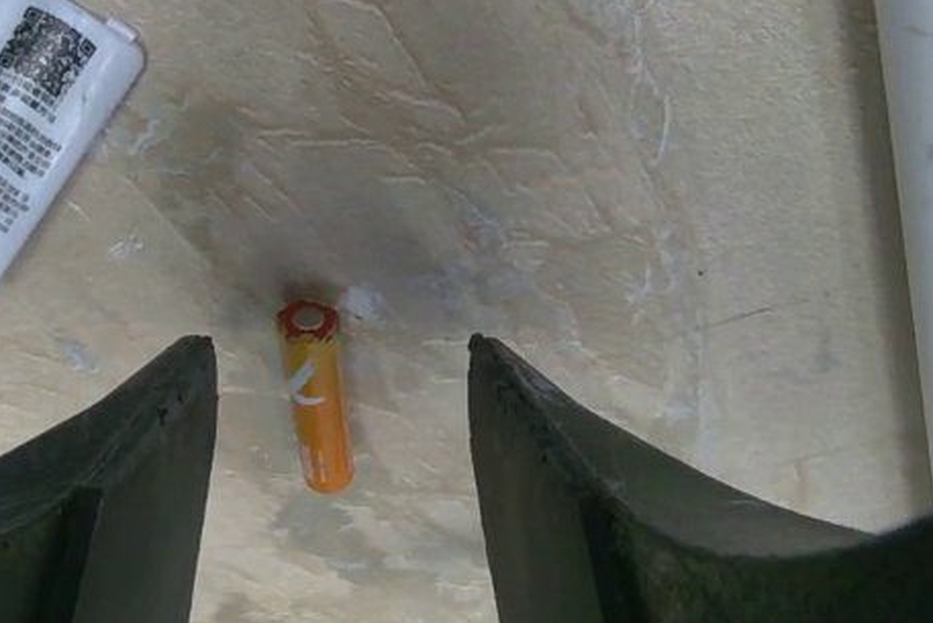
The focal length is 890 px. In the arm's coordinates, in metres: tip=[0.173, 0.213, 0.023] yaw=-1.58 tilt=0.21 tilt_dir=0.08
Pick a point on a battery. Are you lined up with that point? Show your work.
Battery: pixel (309, 329)
Spot straight below the gripper: (343, 324)
Offset right in the image ≈ -0.006 m
Offset up in the image ≈ 0.001 m
Image right, in the arm's axes = (cos(yaw), sin(yaw)) = (cos(-1.58), sin(-1.58)) = (-0.009, -1.000)
Image up, in the arm's axes = (-sin(yaw), cos(yaw)) = (1.000, -0.009)
Move = offset right × image right + offset up × image up = -0.006 × (-0.009, -1.000) + 0.001 × (1.000, -0.009) = (0.001, 0.006) m
New position = tip + move = (0.173, 0.213) + (0.001, 0.006) = (0.174, 0.219) m
Length of the move = √(0.001² + 0.006²) = 0.006 m
Lined up (within 0.02 m)? 0.006 < 0.02, so yes
